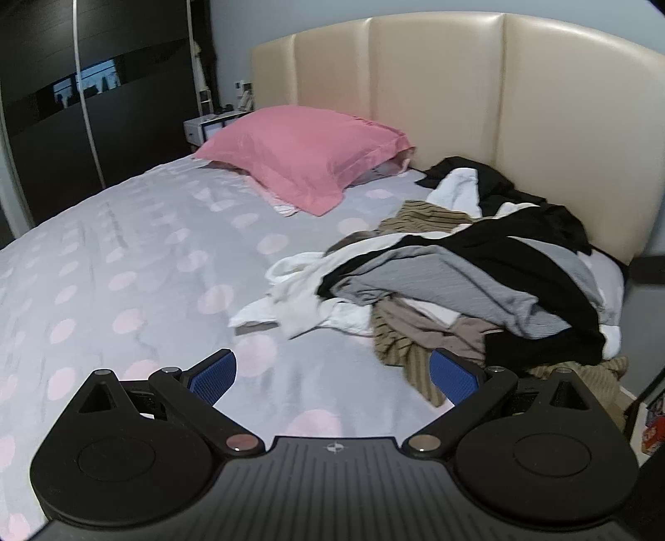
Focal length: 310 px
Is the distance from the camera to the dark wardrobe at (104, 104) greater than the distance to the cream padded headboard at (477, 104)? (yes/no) Yes.
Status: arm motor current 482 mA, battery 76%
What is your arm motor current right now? 482 mA
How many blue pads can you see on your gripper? Two blue pads
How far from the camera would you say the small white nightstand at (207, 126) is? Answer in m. That's 1.526 meters.
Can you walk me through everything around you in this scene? A bed with a pale, spotted sheet fills most of the view, with a pink pillow near its cream padded headboard and a heap of black, grey, white and brown clothes or fabric to the right. A dark wardrobe and a small white nightstand stand in the background. My black gripper with its blue pads is at the bottom of the view.
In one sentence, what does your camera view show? It shows my gripper facing a bed with a pink pillow and a messy pile of clothes or fabric on a spotted sheet.
